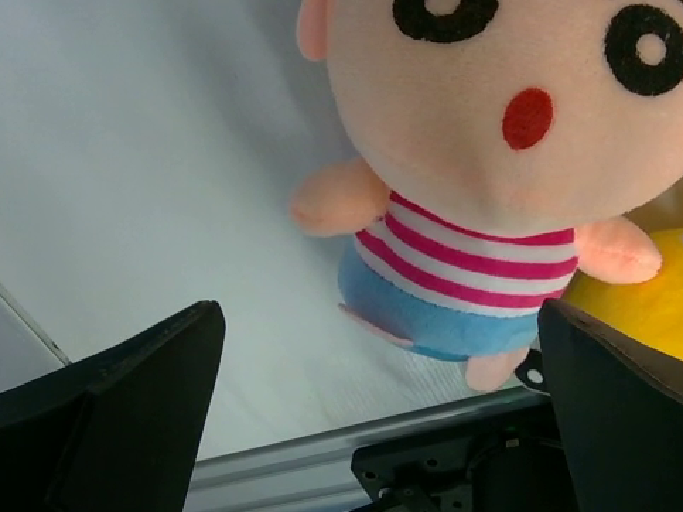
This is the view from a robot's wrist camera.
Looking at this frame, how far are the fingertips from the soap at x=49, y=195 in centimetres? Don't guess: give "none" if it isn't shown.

none

Checking: how far is the pink-faced doll at x=538, y=116 from my camera right now in centimetres? Don't guess: give "none" if it isn't shown.

around 12.7 centimetres

